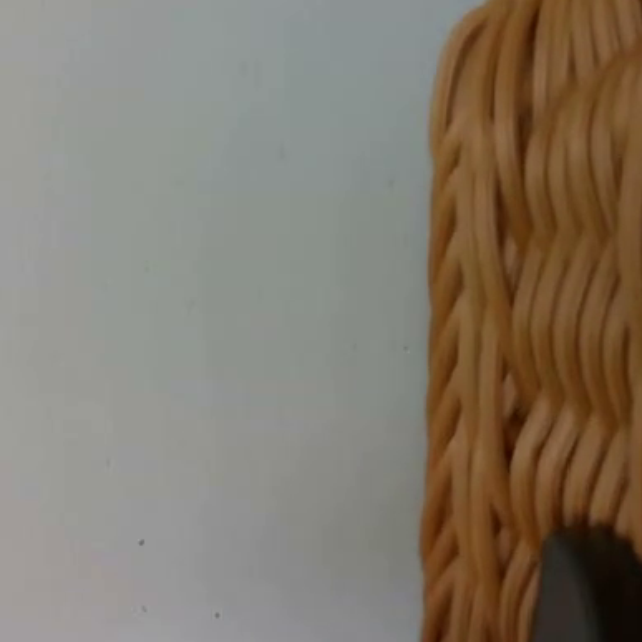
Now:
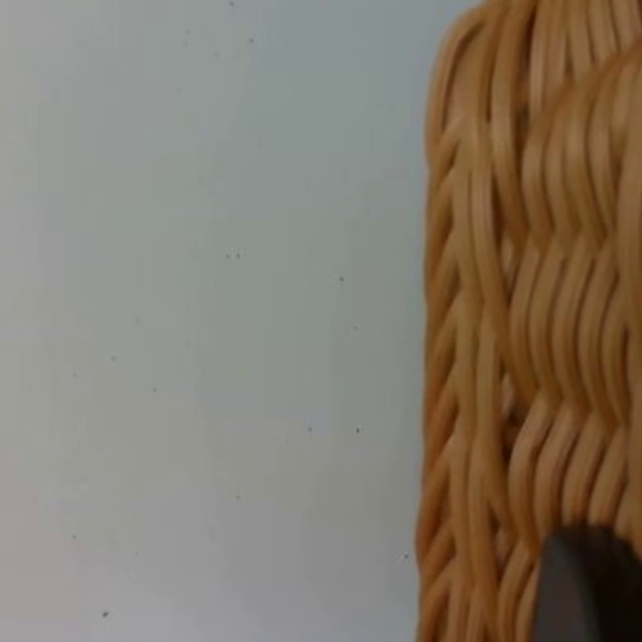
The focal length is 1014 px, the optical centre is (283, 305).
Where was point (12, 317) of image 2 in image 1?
[46, 215]
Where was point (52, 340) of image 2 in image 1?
[89, 241]
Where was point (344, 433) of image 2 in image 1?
[403, 343]
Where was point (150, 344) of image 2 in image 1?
[195, 245]
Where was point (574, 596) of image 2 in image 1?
on the gripper
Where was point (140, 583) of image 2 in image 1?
[187, 500]
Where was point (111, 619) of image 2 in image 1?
[158, 538]
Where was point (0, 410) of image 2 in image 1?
[35, 316]
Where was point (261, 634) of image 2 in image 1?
[314, 553]
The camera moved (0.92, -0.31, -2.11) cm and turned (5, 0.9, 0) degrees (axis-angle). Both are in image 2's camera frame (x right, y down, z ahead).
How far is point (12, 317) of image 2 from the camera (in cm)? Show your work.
In image 1: (46, 215)
Lens distortion: small
Without the rotation = (46, 215) rotated by (-5, -0.9, 0) degrees = (30, 304)
Disparity in x = 30 − 12 = 18 px
Pixels from centre = 30 − 283 = -253 px
Depth = (focal length × move right − pixels from centre × move ahead) ÷ disparity = (1014 × 0.92 − (-253) × (-2.11)) ÷ 18 = (932.88 − 533.83) ÷ 18 = 399.05 ÷ 18 = 22.2 cm
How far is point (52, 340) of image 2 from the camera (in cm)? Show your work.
In image 1: (89, 241)
Lens distortion: small
Without the rotation = (89, 241) rotated by (-5, -0.9, 0) degrees = (73, 330)
Disparity in x = 73 − 52 = 21 px
Pixels from centre = 73 − 283 = -210 px
Depth = (focal length × move right − pixels from centre × move ahead) ÷ disparity = (1014 × 0.92 − (-210) × (-2.11)) ÷ 21 = (932.88 − 443.1) ÷ 21 = 489.78 ÷ 21 = 23.3 cm
